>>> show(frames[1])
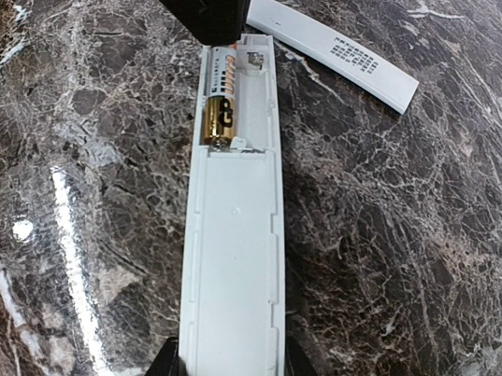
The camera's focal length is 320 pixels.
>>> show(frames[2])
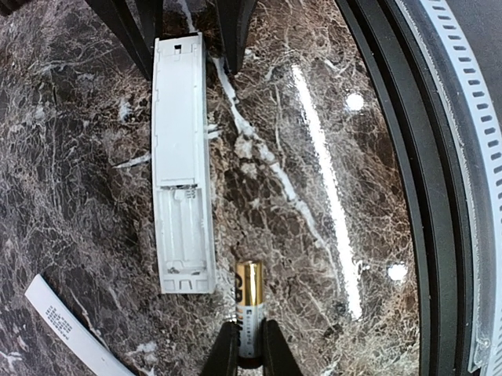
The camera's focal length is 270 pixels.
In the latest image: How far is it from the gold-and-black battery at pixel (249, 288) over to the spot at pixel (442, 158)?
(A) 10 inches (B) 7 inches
B

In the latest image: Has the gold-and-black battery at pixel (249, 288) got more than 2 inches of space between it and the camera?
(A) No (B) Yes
B

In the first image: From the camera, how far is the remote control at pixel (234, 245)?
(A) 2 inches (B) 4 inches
B

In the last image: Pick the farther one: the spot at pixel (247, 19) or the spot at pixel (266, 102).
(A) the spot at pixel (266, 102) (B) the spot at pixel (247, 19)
A

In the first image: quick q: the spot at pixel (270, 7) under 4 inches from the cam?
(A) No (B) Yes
A

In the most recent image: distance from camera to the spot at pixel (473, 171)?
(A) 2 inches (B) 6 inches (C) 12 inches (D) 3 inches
B

